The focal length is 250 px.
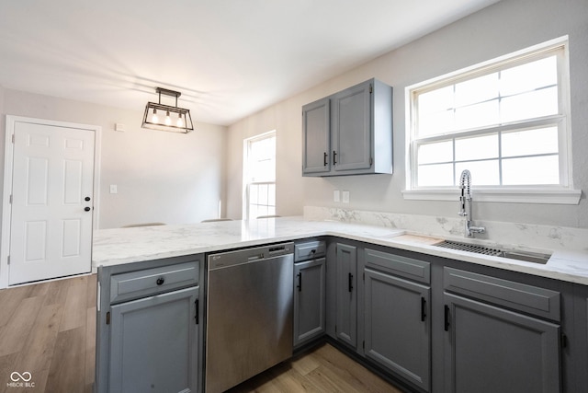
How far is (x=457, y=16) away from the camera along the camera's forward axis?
1841 mm

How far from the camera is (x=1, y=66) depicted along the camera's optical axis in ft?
8.61

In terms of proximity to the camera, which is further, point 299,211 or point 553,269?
point 299,211

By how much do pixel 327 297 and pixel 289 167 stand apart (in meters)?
1.89

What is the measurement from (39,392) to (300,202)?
2.64m

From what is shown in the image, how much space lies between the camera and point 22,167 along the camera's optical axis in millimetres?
3244

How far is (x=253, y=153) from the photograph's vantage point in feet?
14.5

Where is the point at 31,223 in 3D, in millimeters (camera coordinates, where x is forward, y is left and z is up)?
(3303, 3423, -348)

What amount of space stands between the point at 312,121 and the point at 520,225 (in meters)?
1.84

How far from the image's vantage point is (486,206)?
173 cm

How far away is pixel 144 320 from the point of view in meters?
1.25

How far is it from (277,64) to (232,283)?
2.15m

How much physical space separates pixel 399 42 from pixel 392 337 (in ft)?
7.56

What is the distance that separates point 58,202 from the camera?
344cm

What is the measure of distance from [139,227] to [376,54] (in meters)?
2.60

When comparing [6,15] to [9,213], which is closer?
[6,15]

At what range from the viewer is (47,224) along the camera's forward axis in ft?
11.1

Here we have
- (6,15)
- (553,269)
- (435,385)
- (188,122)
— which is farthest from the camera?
(188,122)

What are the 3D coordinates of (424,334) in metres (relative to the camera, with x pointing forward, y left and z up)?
(1.45, -0.75, -0.79)

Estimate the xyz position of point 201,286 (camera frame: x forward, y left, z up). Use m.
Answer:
(1.42, 0.52, -0.50)

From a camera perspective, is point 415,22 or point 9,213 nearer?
point 415,22

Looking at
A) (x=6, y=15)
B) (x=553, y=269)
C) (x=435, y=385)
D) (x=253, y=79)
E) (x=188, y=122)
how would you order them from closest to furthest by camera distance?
(x=553, y=269) → (x=435, y=385) → (x=6, y=15) → (x=253, y=79) → (x=188, y=122)

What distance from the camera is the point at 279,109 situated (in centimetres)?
363
